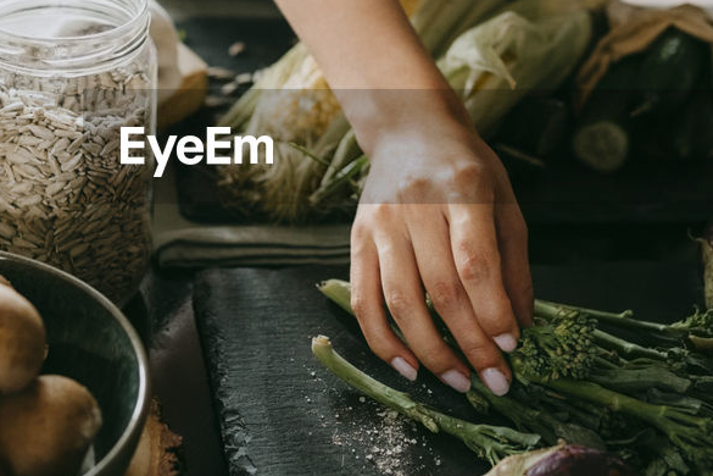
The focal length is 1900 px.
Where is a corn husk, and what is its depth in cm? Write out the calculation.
Position in the image: (490, 72)
Endpoints: (316, 194), (590, 1)
Size in pixels = √((590 − 316)² + (194 − 1)²) = 335 px
True size ≈ 21.6 cm
Distance = focal length × true size ÷ size in pixels = 1900 × 21.6 ÷ 335 = 122.5 cm
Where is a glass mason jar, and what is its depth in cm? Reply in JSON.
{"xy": [56, 120], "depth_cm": 96.4}
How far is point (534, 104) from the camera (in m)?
1.212
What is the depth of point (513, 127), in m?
1.213
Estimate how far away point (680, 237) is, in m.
1.174
